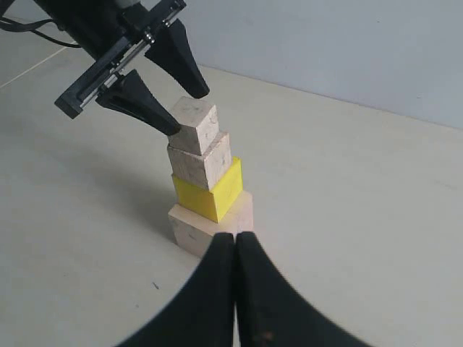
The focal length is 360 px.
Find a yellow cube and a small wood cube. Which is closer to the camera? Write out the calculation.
Yellow cube: pixel (211, 204), depth ≈ 41.3 cm
Small wood cube: pixel (197, 115), depth ≈ 34.9 cm
Compare the depths: 34.9 < 41.3
Closer to the camera: small wood cube
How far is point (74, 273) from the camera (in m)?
0.504
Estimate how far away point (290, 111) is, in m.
0.712
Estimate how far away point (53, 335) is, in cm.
44.6
